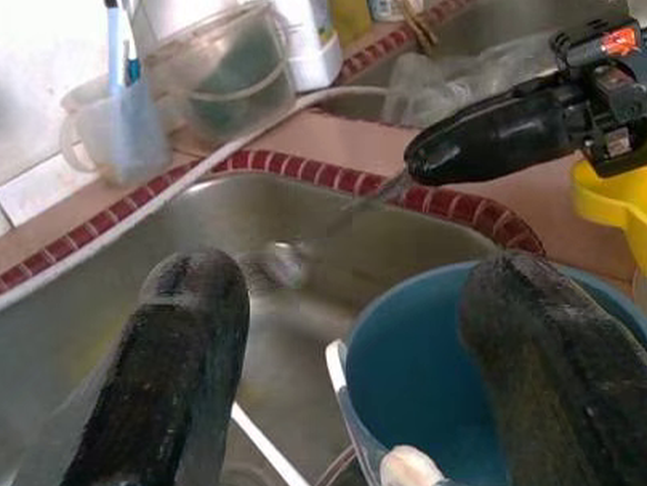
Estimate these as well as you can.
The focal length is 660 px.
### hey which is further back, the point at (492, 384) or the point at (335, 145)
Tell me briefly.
It's the point at (335, 145).

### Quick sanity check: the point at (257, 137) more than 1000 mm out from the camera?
no

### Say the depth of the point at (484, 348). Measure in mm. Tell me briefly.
The point at (484, 348) sits about 100 mm away.

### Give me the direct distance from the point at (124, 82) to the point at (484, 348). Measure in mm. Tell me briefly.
I get 462 mm.

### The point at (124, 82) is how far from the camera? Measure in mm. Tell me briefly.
It's 500 mm away.

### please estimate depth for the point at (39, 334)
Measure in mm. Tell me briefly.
I'd estimate 469 mm.

